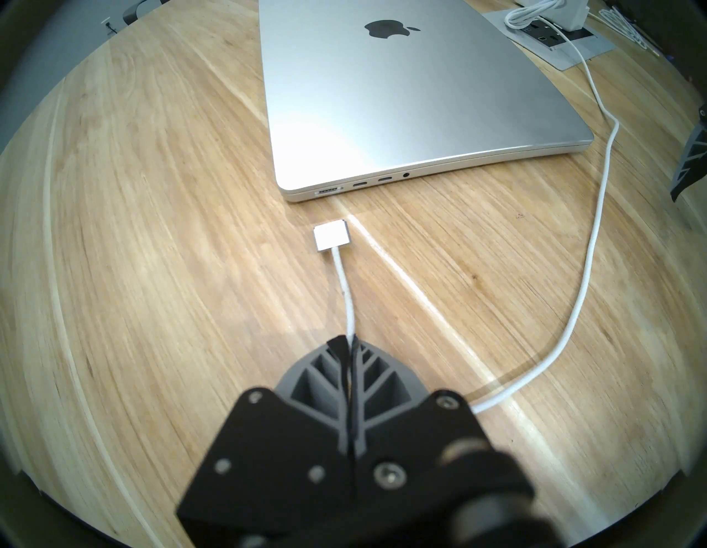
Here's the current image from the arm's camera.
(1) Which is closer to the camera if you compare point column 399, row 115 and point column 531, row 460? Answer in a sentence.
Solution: I'd say point column 531, row 460.
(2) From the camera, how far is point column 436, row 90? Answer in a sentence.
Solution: I'd estimate 17 centimetres.
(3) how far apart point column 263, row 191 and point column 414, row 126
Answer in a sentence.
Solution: I get 10 centimetres.
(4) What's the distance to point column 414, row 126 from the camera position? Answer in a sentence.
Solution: The camera is 16 centimetres from point column 414, row 126.
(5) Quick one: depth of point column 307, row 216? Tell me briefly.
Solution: Looks like 16 centimetres.
